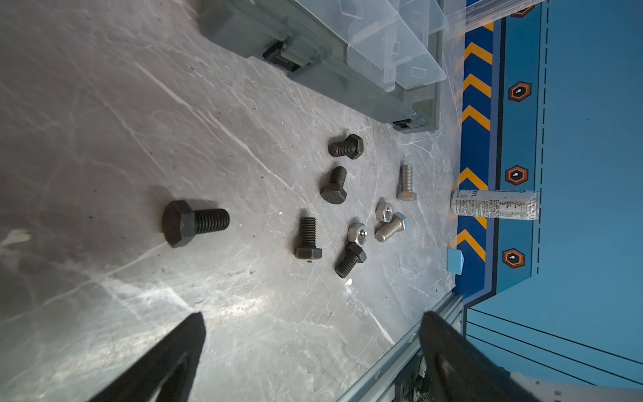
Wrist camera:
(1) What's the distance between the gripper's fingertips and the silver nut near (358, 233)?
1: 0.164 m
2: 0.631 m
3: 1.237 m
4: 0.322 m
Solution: 1: 0.164 m
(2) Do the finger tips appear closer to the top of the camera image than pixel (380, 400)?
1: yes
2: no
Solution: 1: yes
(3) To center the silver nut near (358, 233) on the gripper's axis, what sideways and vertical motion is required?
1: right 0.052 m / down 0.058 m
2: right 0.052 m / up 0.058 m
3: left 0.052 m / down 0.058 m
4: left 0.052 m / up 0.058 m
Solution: 1: right 0.052 m / down 0.058 m
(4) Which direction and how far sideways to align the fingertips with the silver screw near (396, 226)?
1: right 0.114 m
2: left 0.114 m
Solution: 1: right 0.114 m
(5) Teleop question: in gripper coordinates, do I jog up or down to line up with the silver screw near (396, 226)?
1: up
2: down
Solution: 2: down
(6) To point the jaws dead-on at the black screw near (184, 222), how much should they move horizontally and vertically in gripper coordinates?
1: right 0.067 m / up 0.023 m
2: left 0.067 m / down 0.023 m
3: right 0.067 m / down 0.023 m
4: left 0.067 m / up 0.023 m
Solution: 4: left 0.067 m / up 0.023 m
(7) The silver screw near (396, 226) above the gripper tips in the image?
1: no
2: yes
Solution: 2: yes
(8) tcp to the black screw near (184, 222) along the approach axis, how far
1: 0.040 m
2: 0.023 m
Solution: 1: 0.040 m
